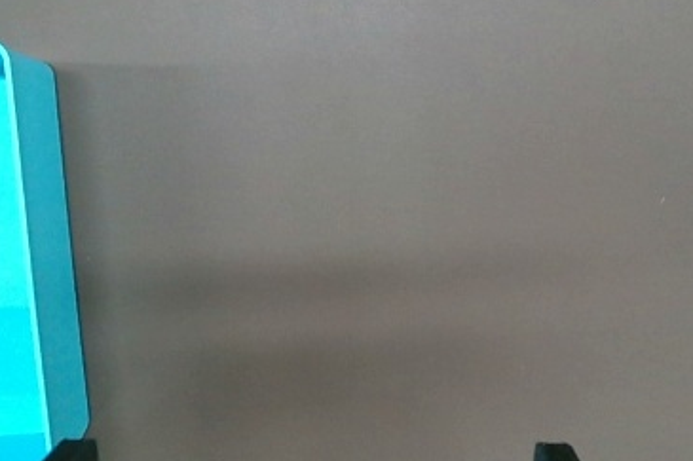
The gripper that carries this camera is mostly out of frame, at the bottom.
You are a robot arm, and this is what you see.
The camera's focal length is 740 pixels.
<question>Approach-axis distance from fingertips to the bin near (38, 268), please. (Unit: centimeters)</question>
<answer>The approach depth from the fingertips to the bin near (38, 268) is about 32.9 centimeters.</answer>
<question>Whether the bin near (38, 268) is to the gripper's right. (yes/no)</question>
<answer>no</answer>
